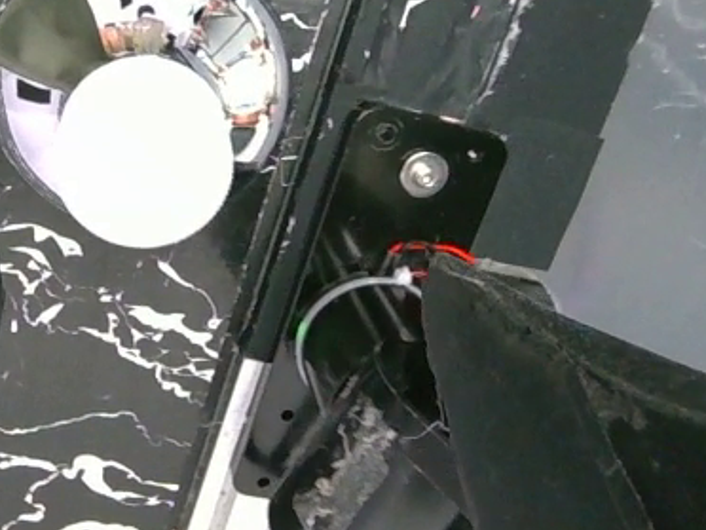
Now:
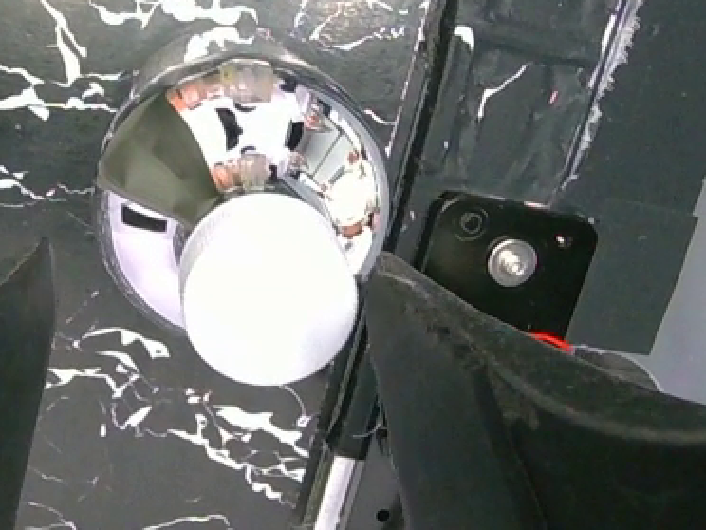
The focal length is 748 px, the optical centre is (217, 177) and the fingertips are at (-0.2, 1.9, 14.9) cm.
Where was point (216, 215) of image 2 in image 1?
[99, 74]
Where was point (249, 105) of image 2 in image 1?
out of view
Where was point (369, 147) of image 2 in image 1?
[273, 37]
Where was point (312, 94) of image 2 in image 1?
out of view
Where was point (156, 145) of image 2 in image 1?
[55, 20]
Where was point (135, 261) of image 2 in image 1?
[32, 140]
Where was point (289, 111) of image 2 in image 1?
out of view
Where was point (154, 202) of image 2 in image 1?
[46, 73]
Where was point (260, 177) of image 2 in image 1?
[155, 44]
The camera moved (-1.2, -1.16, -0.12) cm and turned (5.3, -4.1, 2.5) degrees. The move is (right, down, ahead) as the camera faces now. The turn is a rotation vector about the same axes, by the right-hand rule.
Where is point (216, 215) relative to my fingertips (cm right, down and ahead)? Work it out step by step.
Match in image 1: (99, 74)
Lens distortion: small
Without the rotation = (99, 74) rotated by (-5.3, 4.1, -2.5) degrees = (151, 148)
Disparity in y = 148 − 215 = -67 px
Pixels from centre = 148 − 177 = -29 px
Depth = (focal length × move down − pixels from centre × move ahead) / disparity = (748 × (-1.16) − (-29) × (-0.12)) / (-67) = (-867.68 − 3.48) / (-67) = -871.16 / (-67) = 13.0 cm
Right of the camera = (x − centre x) × depth / focal length = (216 − 217) × 13.0 / 748 = 0.0 cm
Down from the camera = (y − centre y) × depth / focal length = (215 − 177) × 13.0 / 748 = 0.7 cm
From the fingertips = (right, down, depth) − fingertips = (0.0, 0.7, 13.0) − (-0.2, 1.9, 14.9) = (0.2, -1.2, -1.9) cm
Between the fingers? no
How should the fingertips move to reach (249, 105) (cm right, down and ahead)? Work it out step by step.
Match in image 1: out of view, so can't triangulate
Estimated depth ≈ 17.3 cm
Right of the camera = (x − centre x) × depth / focal length = (249 − 217) × 17.3 / 748 = 0.7 cm
Down from the camera = (y − centre y) × depth / focal length = (105 − 177) × 17.3 / 748 = -1.7 cm
From the fingertips = (right, down, depth) − fingertips = (0.7, -1.7, 17.3) − (-0.2, 1.9, 14.9) = (0.9, -3.6, 2.4) cm
Between the fingers? no
